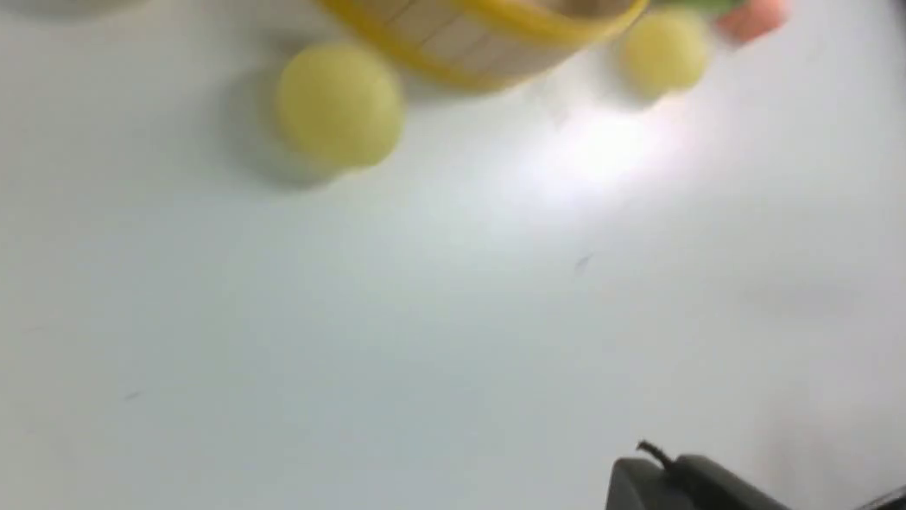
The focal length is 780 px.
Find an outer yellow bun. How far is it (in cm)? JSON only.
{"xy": [339, 92], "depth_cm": 31.0}
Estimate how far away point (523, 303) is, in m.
0.39
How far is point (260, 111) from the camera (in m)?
0.33
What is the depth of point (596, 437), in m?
0.40
